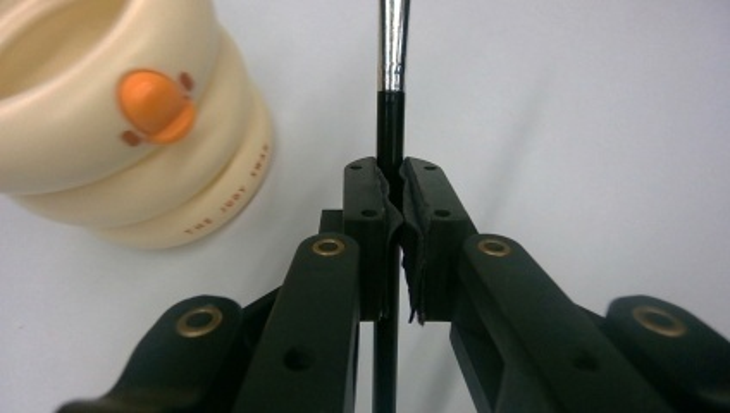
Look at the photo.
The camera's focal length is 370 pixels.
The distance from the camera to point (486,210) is 6.9 in.
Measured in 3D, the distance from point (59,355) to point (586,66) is 11.6 in.
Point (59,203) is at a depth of 4.8 in.
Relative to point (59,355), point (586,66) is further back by 1.6 in.
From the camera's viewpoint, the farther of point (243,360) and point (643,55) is point (643,55).
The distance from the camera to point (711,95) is 7.5 in.
